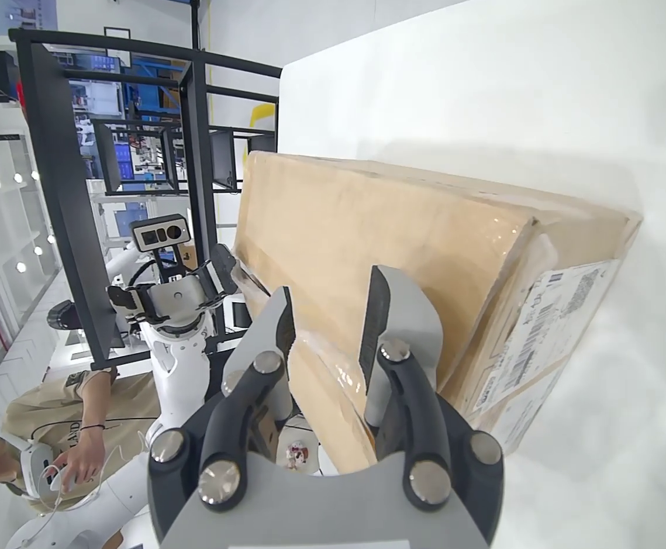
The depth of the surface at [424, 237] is 12.1 cm.
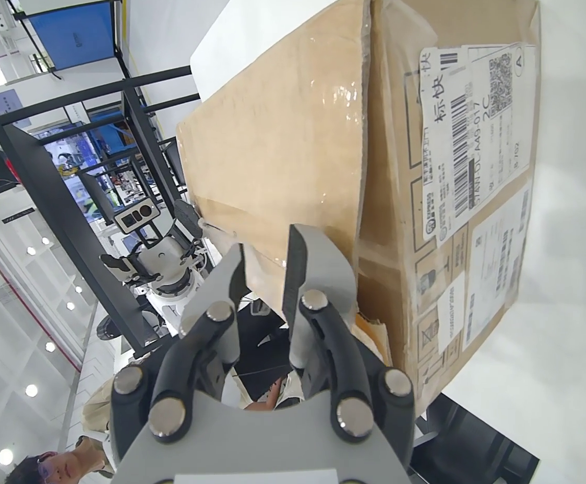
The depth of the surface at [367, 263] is 12.7 cm.
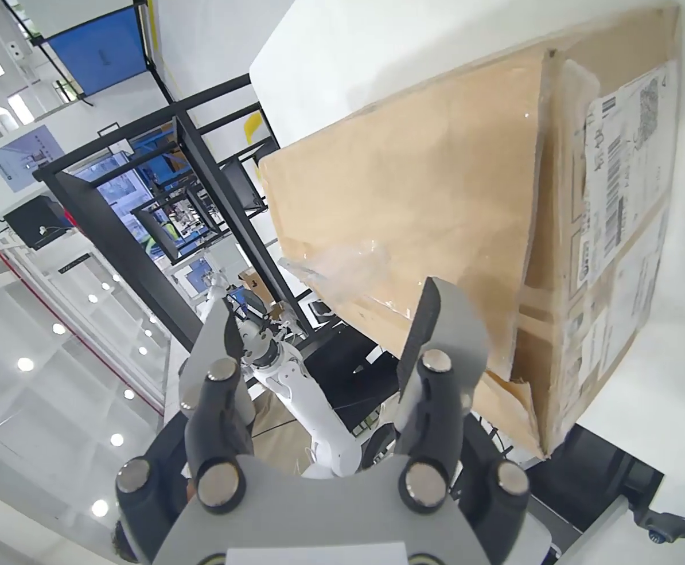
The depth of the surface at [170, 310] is 74.7 cm.
